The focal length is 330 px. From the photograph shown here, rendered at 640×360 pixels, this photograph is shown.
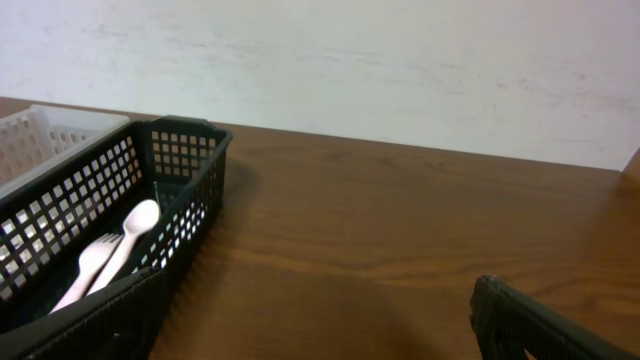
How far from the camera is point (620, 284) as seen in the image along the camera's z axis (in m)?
0.350

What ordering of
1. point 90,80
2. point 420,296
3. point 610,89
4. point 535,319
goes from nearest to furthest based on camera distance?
point 535,319 < point 420,296 < point 610,89 < point 90,80

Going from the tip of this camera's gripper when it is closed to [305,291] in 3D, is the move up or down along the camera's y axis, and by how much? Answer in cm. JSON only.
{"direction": "down", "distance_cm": 7.2}

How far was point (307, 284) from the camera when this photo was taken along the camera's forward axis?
0.312 metres

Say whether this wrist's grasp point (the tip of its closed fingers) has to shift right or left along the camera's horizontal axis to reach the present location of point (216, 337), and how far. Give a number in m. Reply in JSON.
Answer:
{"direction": "left", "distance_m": 0.080}

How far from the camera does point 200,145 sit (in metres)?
0.399

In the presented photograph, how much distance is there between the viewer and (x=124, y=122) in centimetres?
37.0

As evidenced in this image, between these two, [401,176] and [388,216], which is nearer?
[388,216]

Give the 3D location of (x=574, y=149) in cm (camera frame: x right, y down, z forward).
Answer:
(47.7, -5.4, 59.5)

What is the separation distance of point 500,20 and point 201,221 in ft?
1.696

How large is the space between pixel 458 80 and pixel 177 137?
1.479 feet

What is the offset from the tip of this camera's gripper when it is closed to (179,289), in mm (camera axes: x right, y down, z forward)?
(-124, 66, 198)

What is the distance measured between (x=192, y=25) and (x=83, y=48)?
20.8 cm

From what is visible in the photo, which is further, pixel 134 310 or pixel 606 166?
pixel 606 166

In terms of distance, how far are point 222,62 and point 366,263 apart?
418 millimetres

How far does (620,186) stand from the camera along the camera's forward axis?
555 mm

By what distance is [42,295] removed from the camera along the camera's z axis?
0.272 metres

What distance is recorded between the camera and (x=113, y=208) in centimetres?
36.2

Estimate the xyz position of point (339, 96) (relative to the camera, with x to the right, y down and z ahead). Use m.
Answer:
(0.040, -0.145, 0.574)

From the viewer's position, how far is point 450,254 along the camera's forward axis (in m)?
0.368

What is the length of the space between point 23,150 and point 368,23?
1.577ft

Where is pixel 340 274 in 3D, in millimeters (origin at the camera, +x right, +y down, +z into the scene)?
(24, 97, 328)

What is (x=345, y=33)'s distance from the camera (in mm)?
517

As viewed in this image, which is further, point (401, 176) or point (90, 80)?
point (90, 80)

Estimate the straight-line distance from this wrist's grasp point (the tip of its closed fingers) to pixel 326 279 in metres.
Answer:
0.234

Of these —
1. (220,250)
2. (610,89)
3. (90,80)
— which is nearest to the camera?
(220,250)

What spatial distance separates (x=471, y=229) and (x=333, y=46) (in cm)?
34.9
